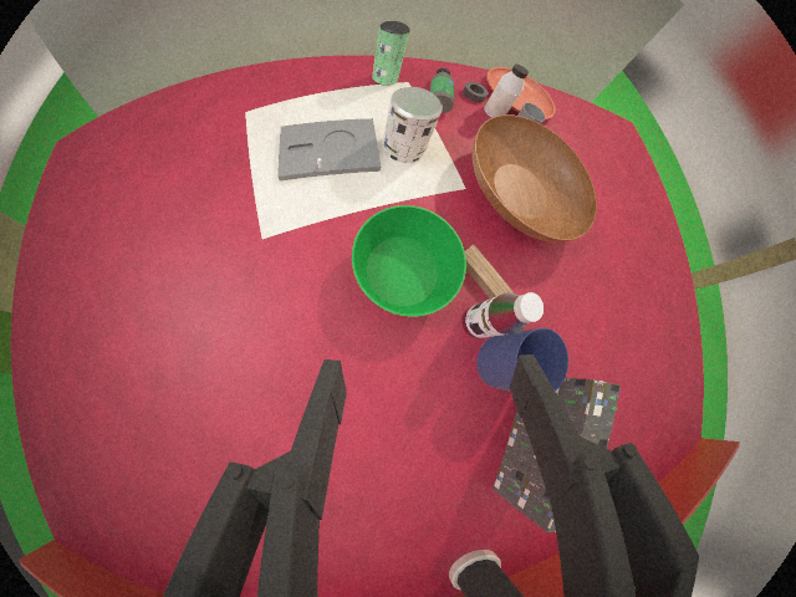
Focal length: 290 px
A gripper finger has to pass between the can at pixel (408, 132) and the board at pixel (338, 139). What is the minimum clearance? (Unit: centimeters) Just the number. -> 1
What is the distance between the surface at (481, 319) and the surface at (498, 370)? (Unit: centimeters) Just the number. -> 7
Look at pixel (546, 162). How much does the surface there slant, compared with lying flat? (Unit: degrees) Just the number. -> 36
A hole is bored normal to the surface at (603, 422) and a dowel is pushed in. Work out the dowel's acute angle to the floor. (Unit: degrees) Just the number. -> 90
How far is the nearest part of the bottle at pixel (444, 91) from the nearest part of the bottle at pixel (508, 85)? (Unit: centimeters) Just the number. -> 8
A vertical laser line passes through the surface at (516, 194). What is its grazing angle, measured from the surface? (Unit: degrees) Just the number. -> 90
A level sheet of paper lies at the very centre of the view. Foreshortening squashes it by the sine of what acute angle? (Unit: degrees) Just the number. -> 76
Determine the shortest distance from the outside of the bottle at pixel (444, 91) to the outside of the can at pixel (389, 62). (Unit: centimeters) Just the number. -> 7
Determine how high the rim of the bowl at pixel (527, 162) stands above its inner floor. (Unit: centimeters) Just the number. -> 7
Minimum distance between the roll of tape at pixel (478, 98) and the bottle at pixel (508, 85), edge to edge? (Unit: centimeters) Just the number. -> 1
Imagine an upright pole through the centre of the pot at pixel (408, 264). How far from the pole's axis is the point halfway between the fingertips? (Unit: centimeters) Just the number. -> 13
